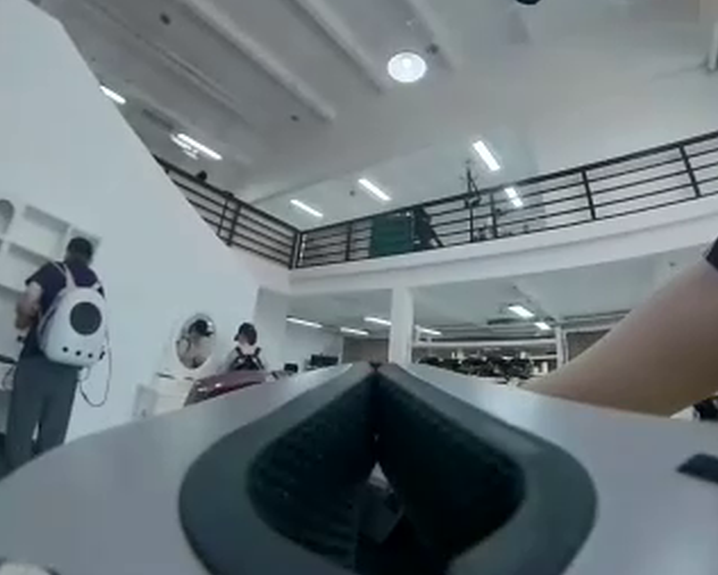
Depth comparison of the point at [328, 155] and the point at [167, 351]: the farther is the point at [328, 155].
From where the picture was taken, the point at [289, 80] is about 574 cm away.
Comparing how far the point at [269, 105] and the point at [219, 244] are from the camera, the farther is the point at [269, 105].
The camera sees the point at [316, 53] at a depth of 526 cm.
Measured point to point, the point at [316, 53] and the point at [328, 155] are 222 cm apart.
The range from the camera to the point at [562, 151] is 419 cm.
